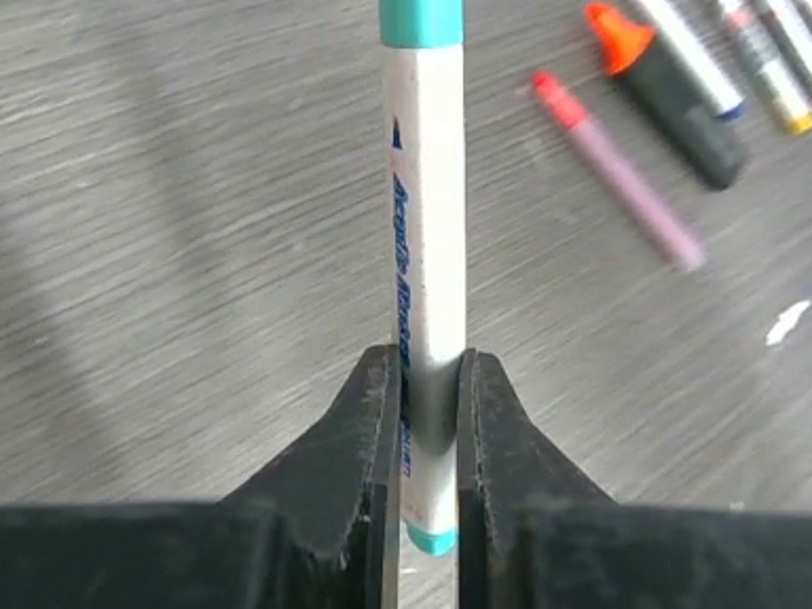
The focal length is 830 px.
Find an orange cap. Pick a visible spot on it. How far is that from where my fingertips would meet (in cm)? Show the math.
Where the fingertips would meet: pixel (421, 370), depth ~ 14.9 cm
Orange cap: pixel (624, 39), depth ~ 33.2 cm
Forward = object depth - fingertip depth = 33.2 - 14.9 = 18.3 cm
Right of the fingertips ~ 7.9 cm
Down from the fingertips ~ -11.2 cm
Distance = sqrt(forward**2 + right**2 + down**2) = sqrt(18.3**2 + 7.9**2 + (-11.2)**2) = 22.9 cm
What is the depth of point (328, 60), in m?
0.281
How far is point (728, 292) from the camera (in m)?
0.360
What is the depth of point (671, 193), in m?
0.352
